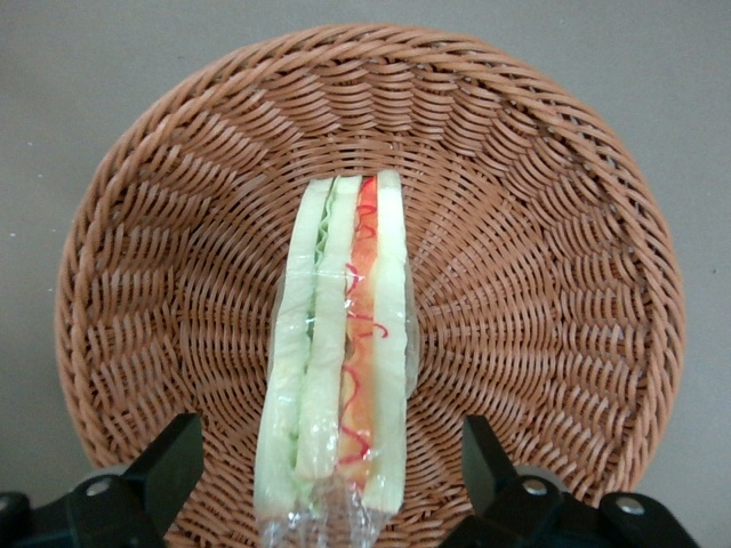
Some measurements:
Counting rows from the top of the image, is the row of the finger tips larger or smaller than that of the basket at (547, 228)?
The row number is larger for the finger tips.
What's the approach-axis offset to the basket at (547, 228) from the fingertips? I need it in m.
Roughly 0.083 m.
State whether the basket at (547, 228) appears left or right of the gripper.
Right!
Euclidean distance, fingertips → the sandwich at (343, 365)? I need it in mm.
The gap is 23 mm.
